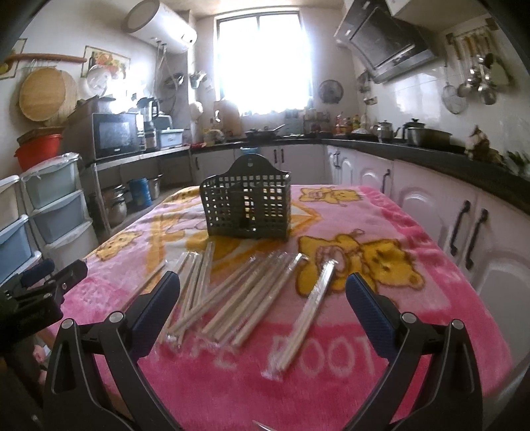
Prompt: How far does the camera sit from the pink cartoon blanket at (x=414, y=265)? (in meters)
Response: 0.265 metres

Prompt: How wide should I open the fingers to get around the dark grid utensil basket? (in meters)
Response: 0.182 metres

Prompt: Work out how far the dark grid utensil basket is from the camera's viewpoint. (in meters)
Response: 0.395 metres

